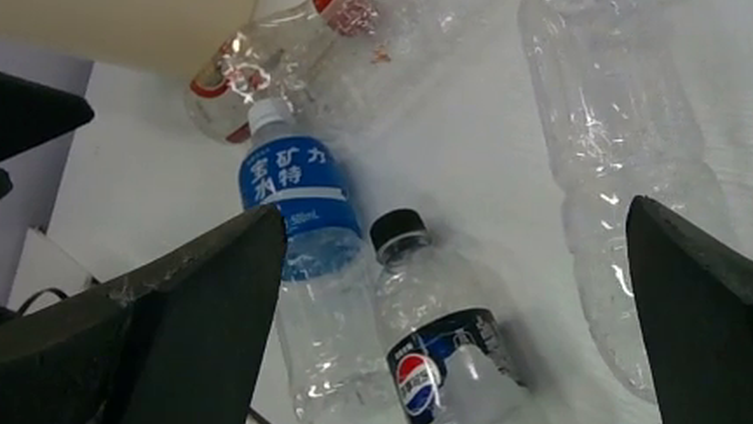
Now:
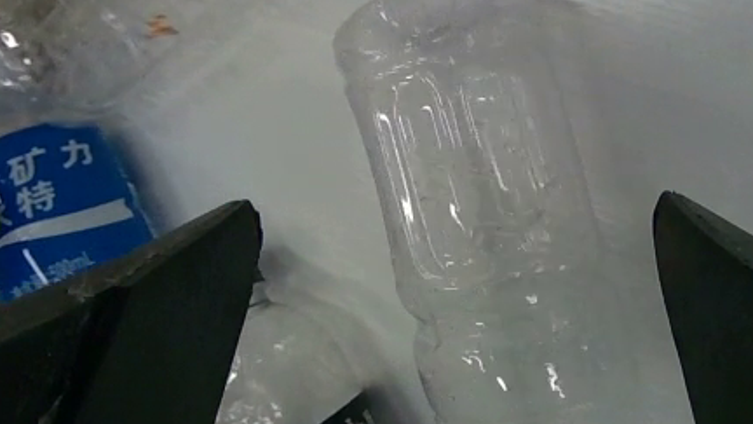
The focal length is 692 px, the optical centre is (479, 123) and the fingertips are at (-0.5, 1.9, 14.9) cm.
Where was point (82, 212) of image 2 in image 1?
[315, 187]
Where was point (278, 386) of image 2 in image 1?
[432, 284]
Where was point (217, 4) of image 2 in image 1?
[416, 54]
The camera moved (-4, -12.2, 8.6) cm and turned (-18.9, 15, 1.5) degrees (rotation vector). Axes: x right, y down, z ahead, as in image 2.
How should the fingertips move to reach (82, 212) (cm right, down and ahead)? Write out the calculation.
Same point in image 1: (315, 187)
Lens distortion: small
With the camera's turn undone = (315, 187) rotated by (18.9, -15, -1.5) degrees = (96, -44)
Parallax in y = -44 − 212 = -256 px
Pixels from centre = -44 − 123 = -167 px
Depth = (focal length × move down − pixels from centre × move ahead) ÷ parallax = (692 × (-12.2) − (-167) × 8.6) ÷ (-256) = (-8442.4 − (-1436.2)) ÷ (-256) = -7006.2 ÷ (-256) = 27.4 cm
Right of the camera = (x − centre x) × depth ÷ focal length = (82 − 479) × 27.4 ÷ 692 = -15.7 cm
Down from the camera = (y − centre y) × depth ÷ focal length = (212 − 123) × 27.4 ÷ 692 = 3.5 cm
From the fingertips = (right, down, depth) − fingertips = (-15.7, 3.5, 27.4) − (-0.5, 1.9, 14.9) = (-15.2, 1.6, 12.5) cm
Would closing now pinch that exact spot? no
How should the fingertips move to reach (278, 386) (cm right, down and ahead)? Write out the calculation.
Same point in image 1: (432, 284)
Lens distortion: small
With the camera's turn undone = (432, 284) rotated by (18.9, -15, -1.5) degrees = (245, 57)
Parallax in y = 57 − 386 = -329 px
Pixels from centre = 57 − 123 = -66 px
Depth = (focal length × move down − pixels from centre × move ahead) ÷ parallax = (692 × (-12.2) − (-66) × 8.6) ÷ (-329) = (-8442.4 − (-567.6)) ÷ (-329) = -7874.8 ÷ (-329) = 23.9 cm
Right of the camera = (x − centre x) × depth ÷ focal length = (278 − 479) × 23.9 ÷ 692 = -6.9 cm
Down from the camera = (y − centre y) × depth ÷ focal length = (386 − 123) × 23.9 ÷ 692 = 9.1 cm
From the fingertips = (right, down, depth) − fingertips = (-6.9, 9.1, 23.9) − (-0.5, 1.9, 14.9) = (-6.4, 7.2, 9.0) cm
Would closing now pinch that exact spot? no
